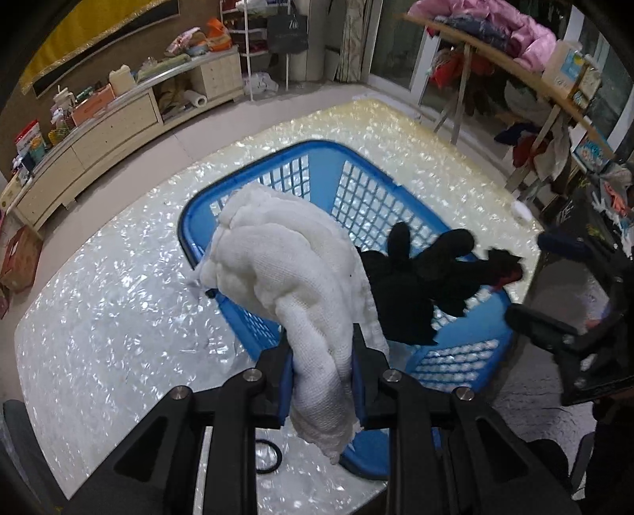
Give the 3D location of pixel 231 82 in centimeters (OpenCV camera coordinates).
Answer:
(-58.1, -119.0, 116.8)

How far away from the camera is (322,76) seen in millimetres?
1527

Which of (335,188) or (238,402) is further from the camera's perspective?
(335,188)

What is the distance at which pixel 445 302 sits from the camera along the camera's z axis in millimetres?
164

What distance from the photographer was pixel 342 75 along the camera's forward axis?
1.496 metres

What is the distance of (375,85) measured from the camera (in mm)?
1582

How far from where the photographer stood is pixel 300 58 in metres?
1.260

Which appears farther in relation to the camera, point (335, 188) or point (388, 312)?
point (335, 188)

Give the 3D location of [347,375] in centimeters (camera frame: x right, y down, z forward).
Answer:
(1.1, 4.6, 9.4)

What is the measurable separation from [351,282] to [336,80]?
6.984ft

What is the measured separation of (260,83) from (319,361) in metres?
1.849

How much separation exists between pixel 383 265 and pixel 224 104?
170.3cm

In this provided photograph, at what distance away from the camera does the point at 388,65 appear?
1.444 m

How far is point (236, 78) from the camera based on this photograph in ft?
3.824

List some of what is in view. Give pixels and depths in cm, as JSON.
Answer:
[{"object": "pearly table", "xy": [119, 317], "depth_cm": 25.0}, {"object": "white cloth", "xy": [277, 262], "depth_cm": 9.9}]

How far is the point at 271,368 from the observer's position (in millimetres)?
81

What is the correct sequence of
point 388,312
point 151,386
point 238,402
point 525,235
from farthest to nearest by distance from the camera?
1. point 525,235
2. point 151,386
3. point 388,312
4. point 238,402

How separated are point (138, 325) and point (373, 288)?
29.8 centimetres
